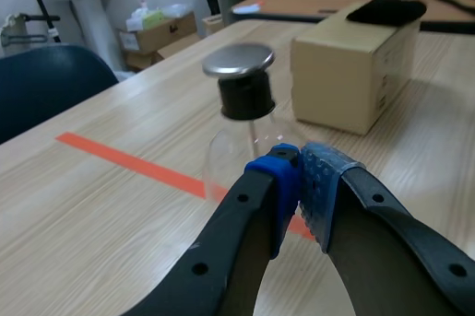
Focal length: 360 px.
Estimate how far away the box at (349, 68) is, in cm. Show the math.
Actual size ≈ 12.4 cm
Edge pixels: (335, 127), (360, 23)
Size in the image = √((360 − 335)² + (127 − 23)²) = 107 px
Distance = focal length × actual size ÷ size in the image = 360 × 12.4 ÷ 107 = 41.7 cm
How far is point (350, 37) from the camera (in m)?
0.394
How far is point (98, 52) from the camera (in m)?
2.278
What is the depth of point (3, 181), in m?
0.411
